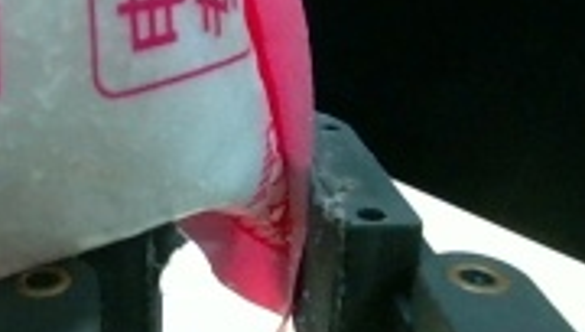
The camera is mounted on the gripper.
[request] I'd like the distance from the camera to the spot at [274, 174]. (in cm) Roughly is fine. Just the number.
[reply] 8
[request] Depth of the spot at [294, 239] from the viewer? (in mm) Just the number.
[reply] 90
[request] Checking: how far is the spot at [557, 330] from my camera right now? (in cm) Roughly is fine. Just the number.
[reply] 7
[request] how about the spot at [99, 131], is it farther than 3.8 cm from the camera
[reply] Yes.
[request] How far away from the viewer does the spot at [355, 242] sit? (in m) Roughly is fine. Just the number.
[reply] 0.08
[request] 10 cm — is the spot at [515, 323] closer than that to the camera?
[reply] Yes.
